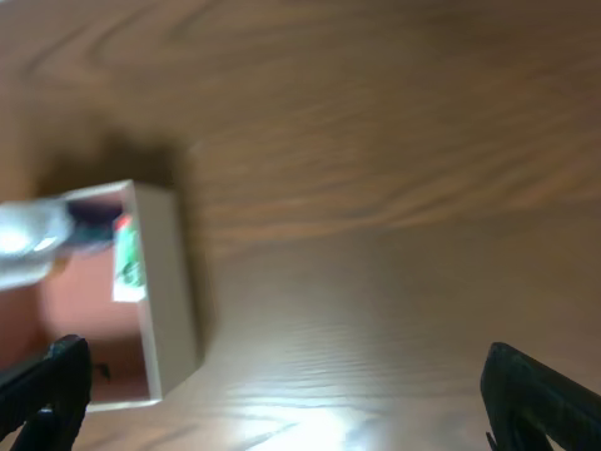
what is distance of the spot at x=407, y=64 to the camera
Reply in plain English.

The camera sees the spot at x=407, y=64 at a depth of 0.402 m.

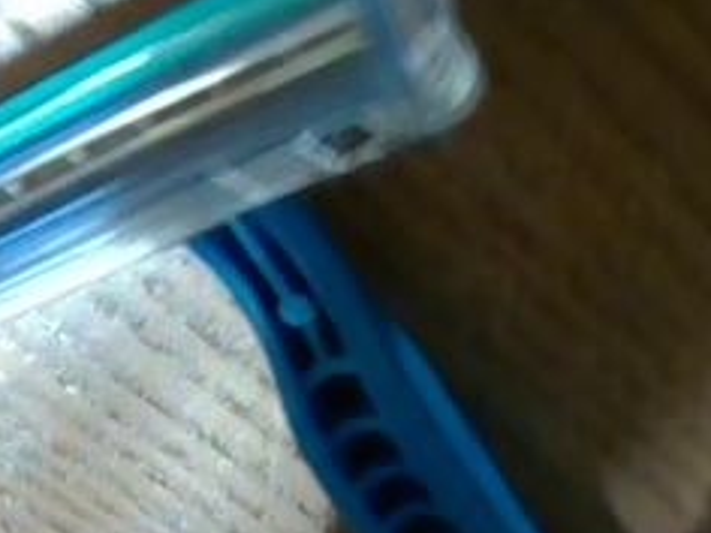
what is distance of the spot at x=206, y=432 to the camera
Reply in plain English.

The camera sees the spot at x=206, y=432 at a depth of 0.088 m.

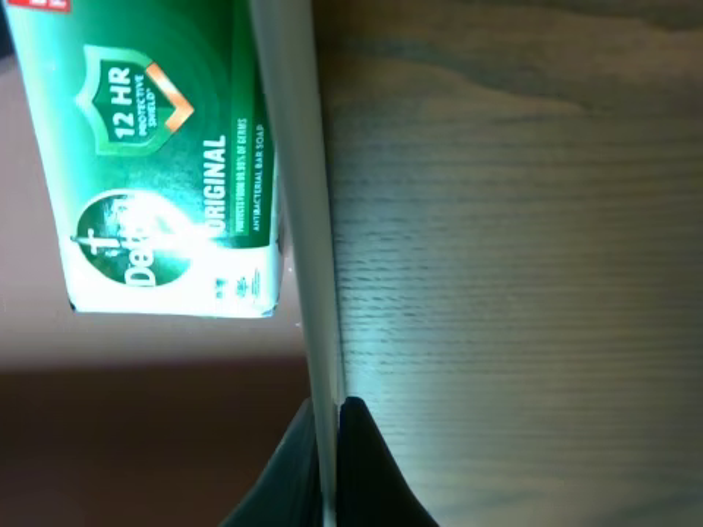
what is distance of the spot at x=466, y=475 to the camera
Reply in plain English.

The camera sees the spot at x=466, y=475 at a depth of 0.219 m.

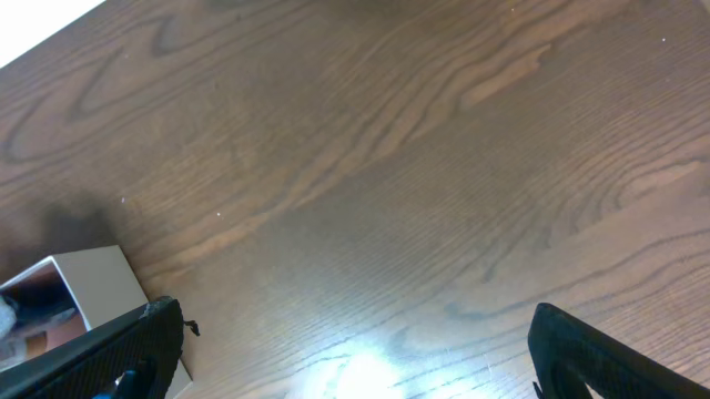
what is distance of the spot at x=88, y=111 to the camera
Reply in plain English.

The camera sees the spot at x=88, y=111 at a depth of 0.450 m.

